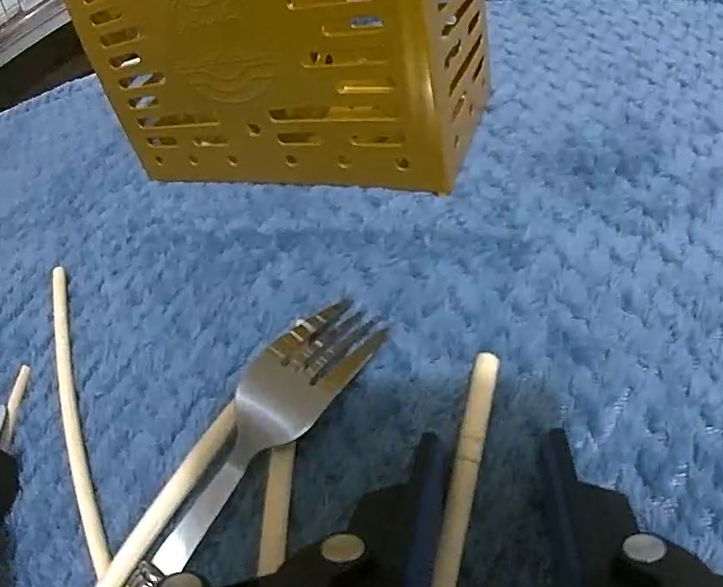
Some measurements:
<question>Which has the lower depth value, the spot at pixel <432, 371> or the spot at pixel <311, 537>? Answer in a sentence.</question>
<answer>Of the spot at pixel <311, 537> and the spot at pixel <432, 371>, the one nearer the lens is the spot at pixel <311, 537>.</answer>
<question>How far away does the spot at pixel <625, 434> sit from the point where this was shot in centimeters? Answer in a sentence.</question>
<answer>Along the camera's viewing axis, the spot at pixel <625, 434> is 11.5 cm out.</answer>
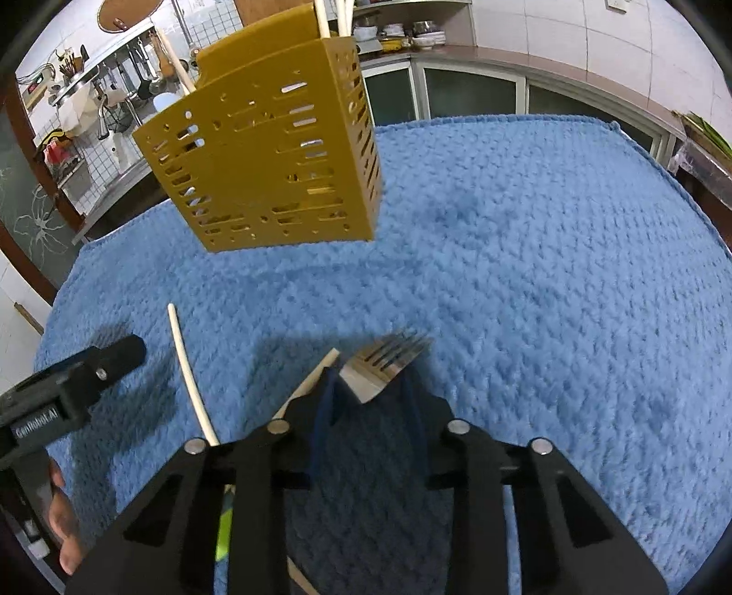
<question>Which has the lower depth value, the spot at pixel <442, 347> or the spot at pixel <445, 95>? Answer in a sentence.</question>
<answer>Of the spot at pixel <445, 95> and the spot at pixel <442, 347>, the one nearer the lens is the spot at pixel <442, 347>.</answer>
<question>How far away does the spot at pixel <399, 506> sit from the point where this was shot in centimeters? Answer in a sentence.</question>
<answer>Along the camera's viewing axis, the spot at pixel <399, 506> is 9.3 cm out.</answer>
